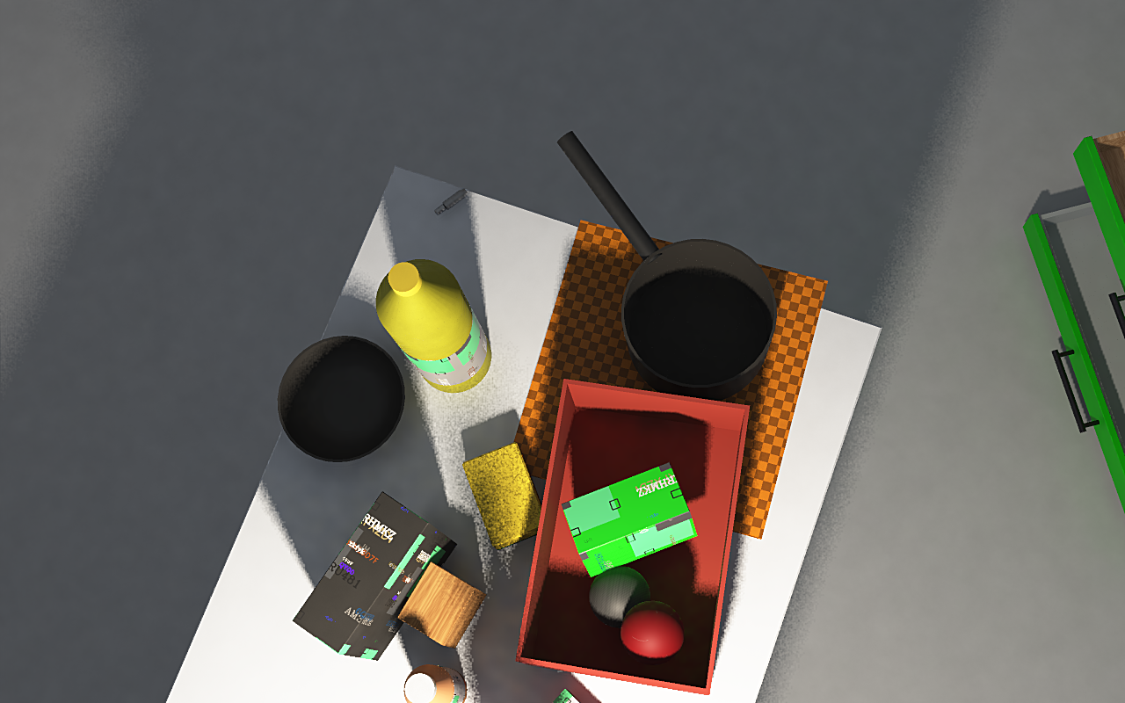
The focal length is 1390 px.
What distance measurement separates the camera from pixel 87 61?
2.747 m

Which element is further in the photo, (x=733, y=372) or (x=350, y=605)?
(x=733, y=372)

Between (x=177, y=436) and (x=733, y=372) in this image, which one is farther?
(x=177, y=436)

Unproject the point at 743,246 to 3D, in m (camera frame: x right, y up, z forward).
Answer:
(0.331, 0.191, 2.539)

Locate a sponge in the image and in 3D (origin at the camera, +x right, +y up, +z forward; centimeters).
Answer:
(504, 495), at (-6.4, -16.0, 155.2)

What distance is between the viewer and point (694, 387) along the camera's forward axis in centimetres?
150.7

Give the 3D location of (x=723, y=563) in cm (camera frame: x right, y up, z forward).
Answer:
(16.6, -21.8, 143.2)

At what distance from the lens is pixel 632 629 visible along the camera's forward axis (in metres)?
1.441

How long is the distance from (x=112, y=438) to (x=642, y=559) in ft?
4.424

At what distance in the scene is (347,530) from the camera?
159.7cm

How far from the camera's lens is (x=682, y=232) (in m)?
2.556

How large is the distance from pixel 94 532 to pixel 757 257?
1.296 meters

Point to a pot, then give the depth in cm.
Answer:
(687,303), 162.4 cm

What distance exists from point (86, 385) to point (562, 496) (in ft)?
4.374

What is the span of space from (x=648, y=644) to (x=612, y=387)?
0.270 m

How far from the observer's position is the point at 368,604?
1.387m

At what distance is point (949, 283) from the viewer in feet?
8.170

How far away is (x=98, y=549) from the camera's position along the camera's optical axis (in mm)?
2498

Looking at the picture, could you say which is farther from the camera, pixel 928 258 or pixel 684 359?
pixel 928 258
